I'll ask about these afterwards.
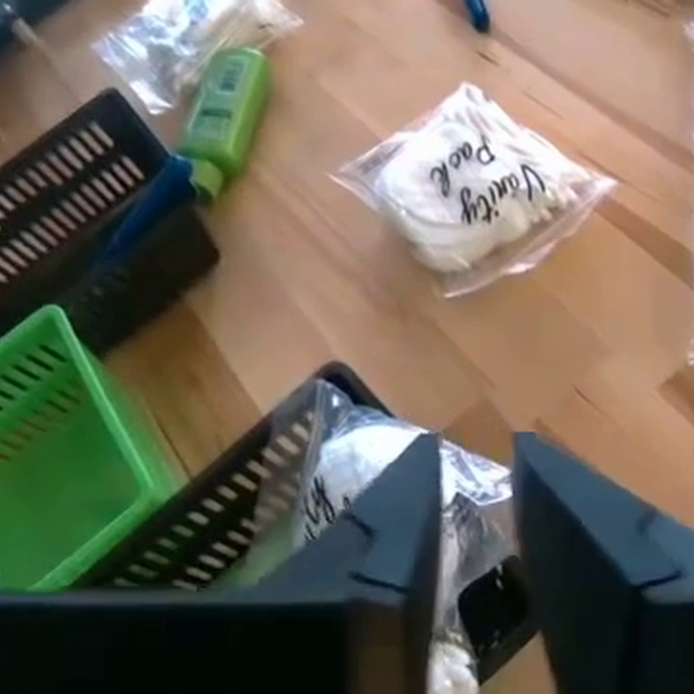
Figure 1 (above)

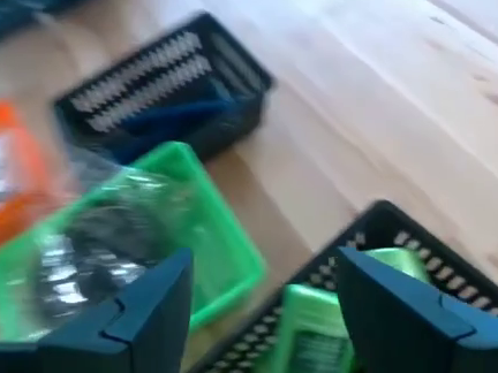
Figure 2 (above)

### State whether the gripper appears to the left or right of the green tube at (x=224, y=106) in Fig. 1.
right

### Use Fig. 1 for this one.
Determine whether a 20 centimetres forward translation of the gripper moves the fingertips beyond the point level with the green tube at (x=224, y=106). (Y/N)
N

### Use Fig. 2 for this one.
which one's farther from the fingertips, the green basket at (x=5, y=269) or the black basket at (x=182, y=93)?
black basket

